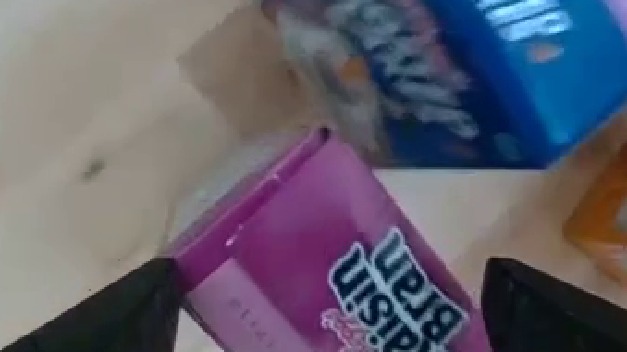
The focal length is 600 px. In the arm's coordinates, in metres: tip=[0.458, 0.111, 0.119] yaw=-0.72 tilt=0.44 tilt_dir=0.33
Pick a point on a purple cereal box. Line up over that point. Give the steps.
Purple cereal box: pixel (346, 315)
Where the gripper would land: (332, 283)
Error right in the image ~ 0.002 m
Error up in the image ~ -0.006 m
Image right, in the arm's axes = (cos(yaw), sin(yaw)) = (cos(-0.72), sin(-0.72)) = (0.752, -0.659)
Image up, in the arm's axes = (-sin(yaw), cos(yaw)) = (0.659, 0.752)
Move = error right * image right + error up * image up = 0.002 * (0.752, -0.659) + (-0.006) * (0.659, 0.752) = (-0.002, -0.006) m
New position = tip + move = (0.458, 0.111) + (-0.002, -0.006) = (0.456, 0.105) m
Length of the move = sqrt((-0.002)**2 + (-0.006)**2) = 0.006 m
Lined up before the move (within 0.02 m)? 0.006 < 0.02, so yes
